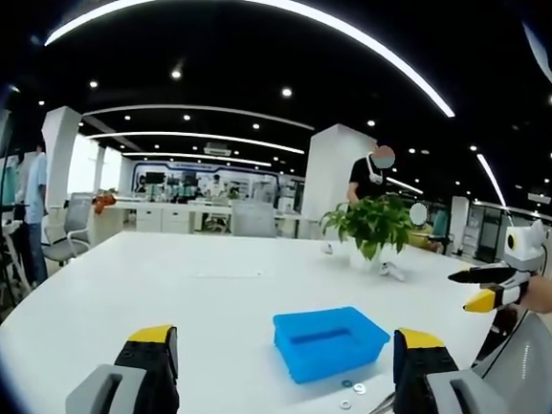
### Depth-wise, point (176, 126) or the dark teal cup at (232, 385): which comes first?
This image doesn't seem to have a dark teal cup in it.

